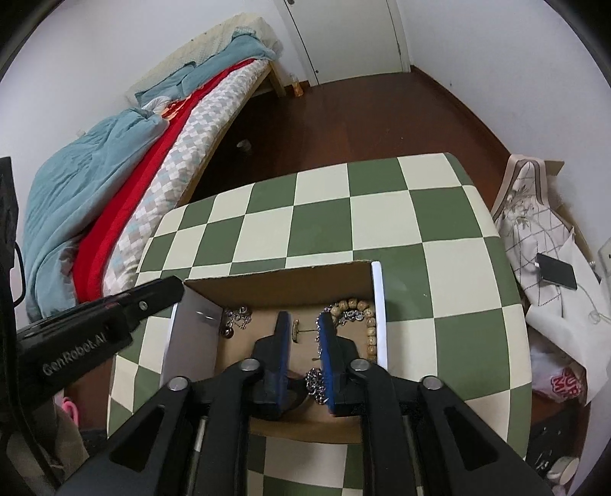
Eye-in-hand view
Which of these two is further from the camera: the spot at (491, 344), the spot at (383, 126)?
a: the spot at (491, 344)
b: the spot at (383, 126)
b
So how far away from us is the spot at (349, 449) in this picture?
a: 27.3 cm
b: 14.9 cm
b
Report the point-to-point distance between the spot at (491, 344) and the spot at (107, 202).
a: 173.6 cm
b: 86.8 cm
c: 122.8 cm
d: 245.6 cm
b
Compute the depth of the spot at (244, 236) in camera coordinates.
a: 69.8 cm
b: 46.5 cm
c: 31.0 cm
c
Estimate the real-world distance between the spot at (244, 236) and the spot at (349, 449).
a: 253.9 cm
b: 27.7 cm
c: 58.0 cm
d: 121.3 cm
b
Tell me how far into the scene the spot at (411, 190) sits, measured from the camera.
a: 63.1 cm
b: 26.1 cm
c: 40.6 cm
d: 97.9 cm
b
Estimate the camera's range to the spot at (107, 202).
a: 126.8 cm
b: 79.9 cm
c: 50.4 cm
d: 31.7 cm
c
